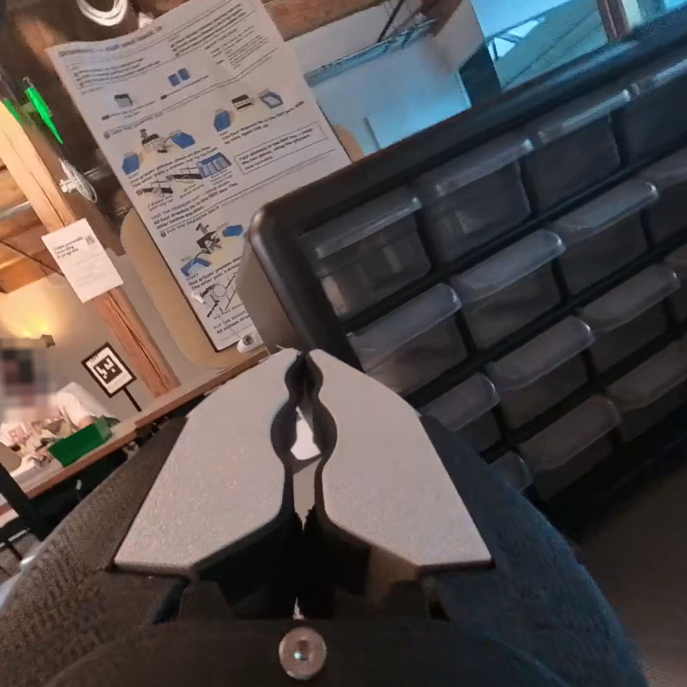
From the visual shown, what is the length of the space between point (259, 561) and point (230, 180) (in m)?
0.537

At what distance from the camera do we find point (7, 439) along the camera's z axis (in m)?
1.816

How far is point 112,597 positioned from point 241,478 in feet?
0.094

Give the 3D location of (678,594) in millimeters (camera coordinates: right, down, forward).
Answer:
(136, 105, 166)

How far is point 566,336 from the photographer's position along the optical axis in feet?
0.679

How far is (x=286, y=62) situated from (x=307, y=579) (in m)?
0.618

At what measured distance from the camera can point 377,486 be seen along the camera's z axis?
0.075 metres

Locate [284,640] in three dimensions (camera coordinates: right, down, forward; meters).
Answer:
(-0.008, 0.038, 0.046)

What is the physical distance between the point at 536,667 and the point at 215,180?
0.566 m

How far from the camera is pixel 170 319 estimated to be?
47.1 centimetres

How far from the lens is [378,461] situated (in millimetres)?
81

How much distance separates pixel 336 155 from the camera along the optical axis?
56.0 cm

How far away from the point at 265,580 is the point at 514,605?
0.043 meters

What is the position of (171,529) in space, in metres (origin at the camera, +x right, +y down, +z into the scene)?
(-0.031, 0.033, 0.063)

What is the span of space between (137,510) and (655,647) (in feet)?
0.644

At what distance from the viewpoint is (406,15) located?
16.957 ft

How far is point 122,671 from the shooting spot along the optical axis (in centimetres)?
4.1

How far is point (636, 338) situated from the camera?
233 millimetres
